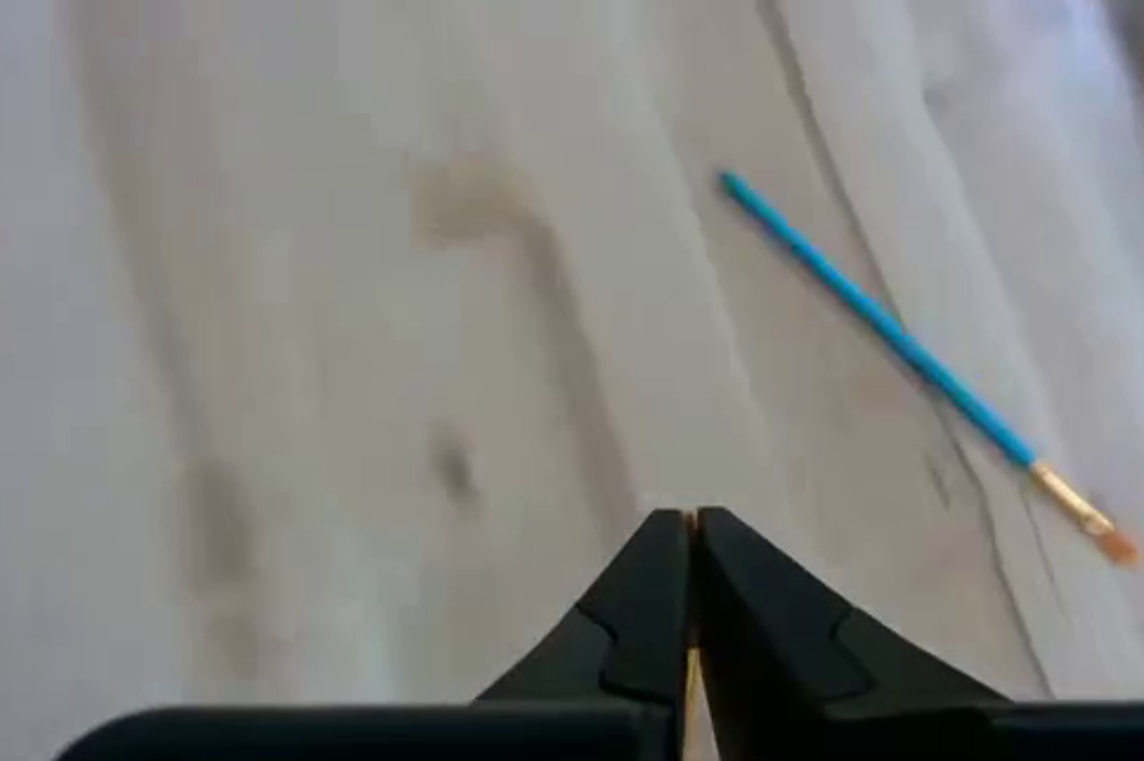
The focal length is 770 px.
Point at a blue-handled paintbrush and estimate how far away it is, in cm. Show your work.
Position in the image: (885, 332)
Opposite edges: (722, 171), (1133, 561)
Apparent size = √((1133 − 722)² + (561 − 171)²) = 567 px
Actual size ≈ 18.2 cm
Depth = focal length × actual size ÷ apparent size = 770 × 18.2 ÷ 567 = 24.7 cm
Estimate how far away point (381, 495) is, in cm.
23.1
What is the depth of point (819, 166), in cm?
26.1
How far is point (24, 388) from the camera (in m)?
0.230
